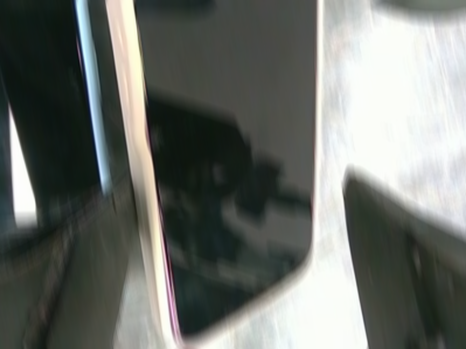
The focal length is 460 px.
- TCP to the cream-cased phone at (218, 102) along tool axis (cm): 1.8
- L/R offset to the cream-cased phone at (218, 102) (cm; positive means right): -0.7
